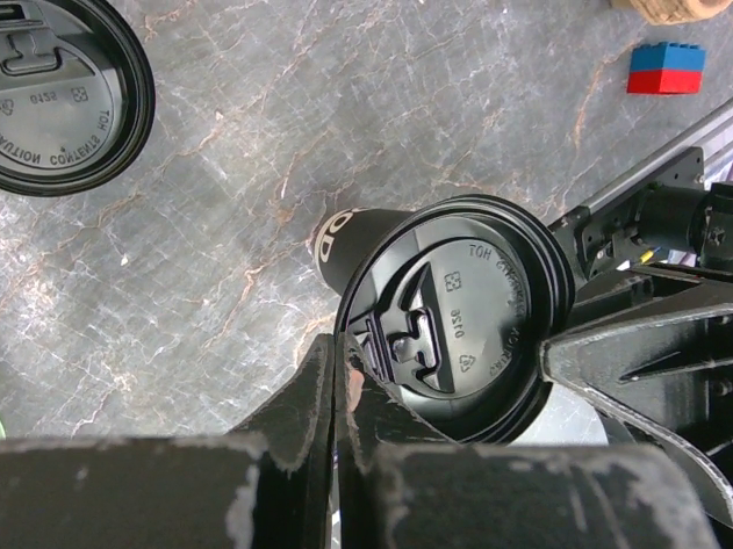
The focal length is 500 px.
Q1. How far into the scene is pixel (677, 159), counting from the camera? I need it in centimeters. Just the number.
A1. 55.3

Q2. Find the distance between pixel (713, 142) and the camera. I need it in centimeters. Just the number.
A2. 59.0

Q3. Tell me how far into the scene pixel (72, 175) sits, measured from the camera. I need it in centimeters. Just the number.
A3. 22.7

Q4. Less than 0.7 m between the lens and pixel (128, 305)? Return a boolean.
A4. true

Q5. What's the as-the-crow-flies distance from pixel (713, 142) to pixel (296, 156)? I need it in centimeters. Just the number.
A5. 51.5

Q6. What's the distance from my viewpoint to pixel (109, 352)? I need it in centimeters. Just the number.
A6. 30.9

